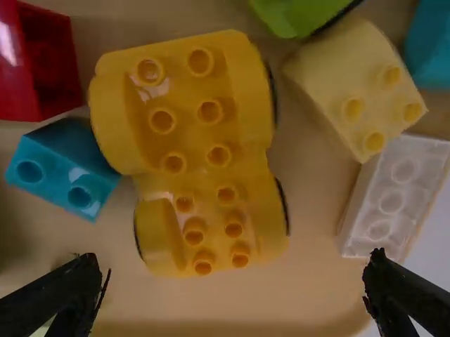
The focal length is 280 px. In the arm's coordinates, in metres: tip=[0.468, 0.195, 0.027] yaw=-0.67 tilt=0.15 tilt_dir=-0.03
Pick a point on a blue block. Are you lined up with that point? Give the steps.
Blue block: pixel (58, 164)
Going straight down, the gripper lands at: (227, 242)
Gap right in the picture ≈ -0.056 m
Gap up in the picture ≈ 0.036 m
Picture right, in the arm's axes = (cos(yaw), sin(yaw)) = (cos(-0.67), sin(-0.67)) = (0.784, -0.621)
Picture up, in the arm's axes = (-sin(yaw), cos(yaw)) = (0.621, 0.784)
Move = gap right × picture right + gap up × picture up = -0.056 × (0.784, -0.621) + 0.036 × (0.621, 0.784) = (-0.022, 0.063) m
Goal = tip + move = (0.468, 0.195) + (-0.022, 0.063) = (0.446, 0.258) m
Length of the move = √((-0.022)² + 0.063²) = 0.067 m
Lined up (within 0.02 m)? 0.067 ≥ 0.02, so no
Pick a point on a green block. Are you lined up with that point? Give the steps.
Green block: pixel (290, 17)
Going straight down, the gripper lands at: (227, 242)
Gap right in the picture ≈ 0.022 m
Gap up in the picture ≈ 0.080 m
Picture right, in the arm's axes = (cos(yaw), sin(yaw)) = (cos(-0.67), sin(-0.67)) = (0.784, -0.621)
Picture up, in the arm's axes = (-sin(yaw), cos(yaw)) = (0.621, 0.784)
Move = gap right × picture right + gap up × picture up = 0.022 × (0.784, -0.621) + 0.080 × (0.621, 0.784) = (0.067, 0.049) m
Goal = tip + move = (0.468, 0.195) + (0.067, 0.049) = (0.535, 0.244) m
Length of the move = √(0.067² + 0.049²) = 0.083 m
Lined up (within 0.02 m)? 0.083 ≥ 0.02, so no
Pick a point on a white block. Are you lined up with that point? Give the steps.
White block: pixel (399, 182)
Going straight down, the gripper lands at: (227, 242)
Gap right in the picture ≈ 0.081 m
Gap up in the picture ≈ 0.016 m
Picture right, in the arm's axes = (cos(yaw), sin(yaw)) = (cos(-0.67), sin(-0.67)) = (0.784, -0.621)
Picture up, in the arm's axes = (-sin(yaw), cos(yaw)) = (0.621, 0.784)
Move = gap right × picture right + gap up × picture up = 0.081 × (0.784, -0.621) + 0.016 × (0.621, 0.784) = (0.073, -0.038) m
Goal = tip + move = (0.468, 0.195) + (0.073, -0.038) = (0.541, 0.157) m
Length of the move = √(0.073² + (-0.038)²) = 0.082 m
Lined up (within 0.02 m)? 0.082 ≥ 0.02, so no
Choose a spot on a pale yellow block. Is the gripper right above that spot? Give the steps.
Pale yellow block: pixel (356, 81)
Going straight down, the gripper lands at: (227, 242)
Gap right in the picture ≈ 0.049 m
Gap up in the picture ≈ 0.061 m
Picture right, in the arm's axes = (cos(yaw), sin(yaw)) = (cos(-0.67), sin(-0.67)) = (0.784, -0.621)
Picture up, in the arm's axes = (-sin(yaw), cos(yaw)) = (0.621, 0.784)
Move = gap right × picture right + gap up × picture up = 0.049 × (0.784, -0.621) + 0.061 × (0.621, 0.784) = (0.076, 0.017) m
Goal = tip + move = (0.468, 0.195) + (0.076, 0.017) = (0.544, 0.212) m
Length of the move = √(0.076² + 0.017²) = 0.078 m
Lined up (within 0.02 m)? 0.078 ≥ 0.02, so no
